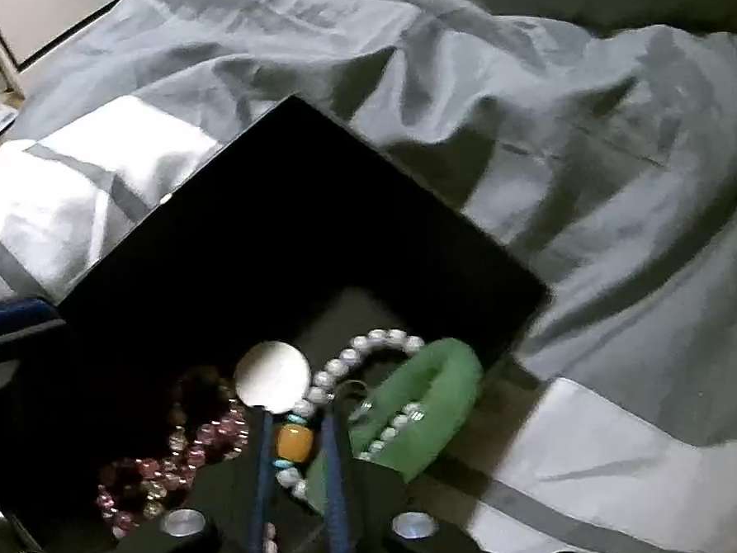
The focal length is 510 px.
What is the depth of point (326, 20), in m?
0.27
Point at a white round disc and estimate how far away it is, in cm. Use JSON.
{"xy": [273, 375], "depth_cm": 20.7}
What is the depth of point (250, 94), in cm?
22.3
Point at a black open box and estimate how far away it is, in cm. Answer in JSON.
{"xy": [302, 200], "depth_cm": 20.7}
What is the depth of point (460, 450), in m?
0.17
